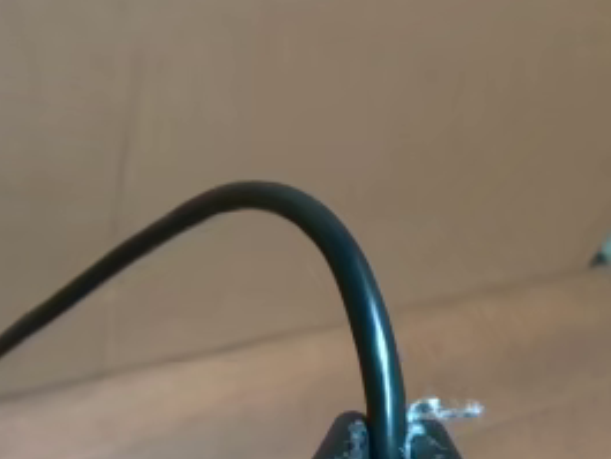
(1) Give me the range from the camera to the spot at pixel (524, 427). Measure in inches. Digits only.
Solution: 32.1
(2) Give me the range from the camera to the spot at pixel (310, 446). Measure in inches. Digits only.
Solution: 29.3
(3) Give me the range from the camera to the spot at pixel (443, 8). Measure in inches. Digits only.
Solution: 23.3
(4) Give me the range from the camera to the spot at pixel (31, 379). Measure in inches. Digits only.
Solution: 28.2
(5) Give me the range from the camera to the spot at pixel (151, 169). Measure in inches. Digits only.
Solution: 23.5
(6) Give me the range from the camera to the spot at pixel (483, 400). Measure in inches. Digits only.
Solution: 32.7
